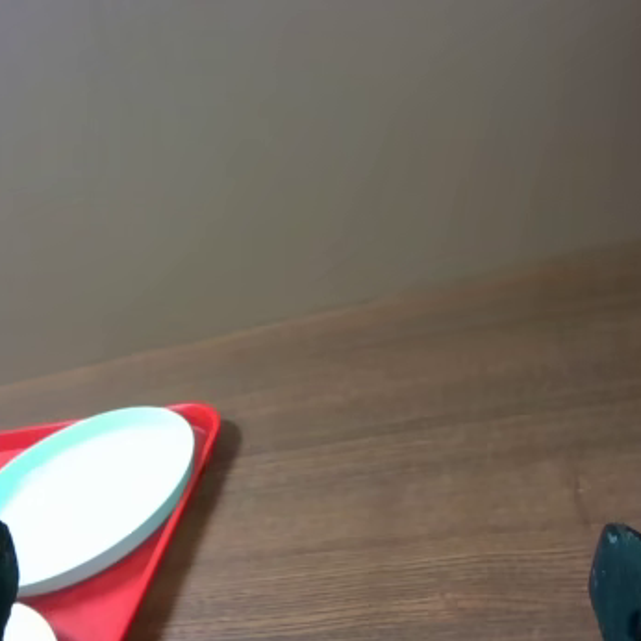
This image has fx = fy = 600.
- Is the red tray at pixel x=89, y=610 within a radius of 0.1m around the gripper fingertips?
Options: No | Yes
- No
- What's the straight-line gap from fingertip to the white plate at pixel x=84, y=493?
Options: 1.309m | 0.599m | 0.405m | 0.885m
- 0.405m
